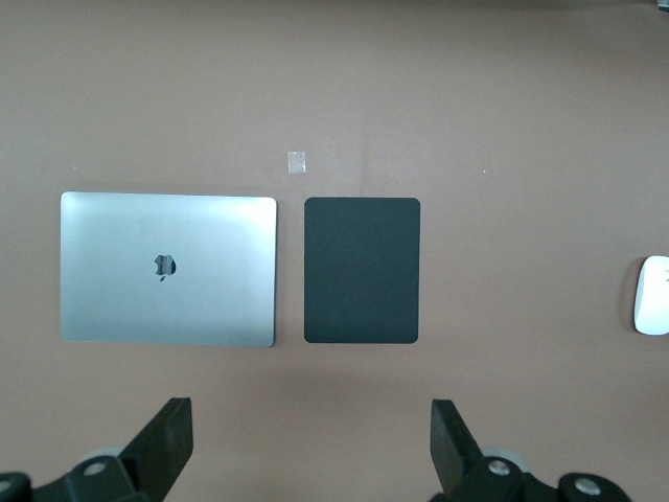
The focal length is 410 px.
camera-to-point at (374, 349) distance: 583 millimeters
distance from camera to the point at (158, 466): 124 millimeters
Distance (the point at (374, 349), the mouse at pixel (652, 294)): 397 millimeters
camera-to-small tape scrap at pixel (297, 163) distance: 570 millimeters
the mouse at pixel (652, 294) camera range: 562 millimeters
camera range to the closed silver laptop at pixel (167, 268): 566 millimeters
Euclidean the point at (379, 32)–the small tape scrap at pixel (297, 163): 215 millimeters
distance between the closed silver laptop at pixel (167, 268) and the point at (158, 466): 481 millimeters
